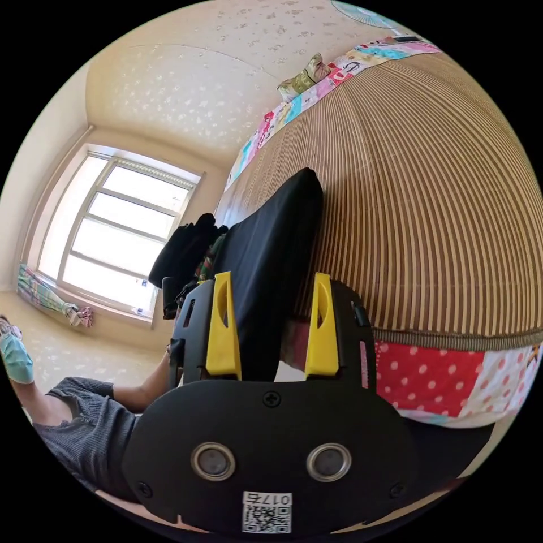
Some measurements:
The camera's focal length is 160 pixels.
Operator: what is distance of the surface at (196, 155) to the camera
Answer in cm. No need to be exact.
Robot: It's roughly 139 centimetres from the lens.
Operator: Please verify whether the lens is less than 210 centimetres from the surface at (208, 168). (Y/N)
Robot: Y
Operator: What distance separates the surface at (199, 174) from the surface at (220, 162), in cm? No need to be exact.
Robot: About 28 centimetres apart.
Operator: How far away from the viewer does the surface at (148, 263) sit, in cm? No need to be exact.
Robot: 134 centimetres or so.
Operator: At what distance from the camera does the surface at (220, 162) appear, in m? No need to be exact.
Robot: Somewhere near 1.49 metres.
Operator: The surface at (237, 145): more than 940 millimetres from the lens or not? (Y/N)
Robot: Y
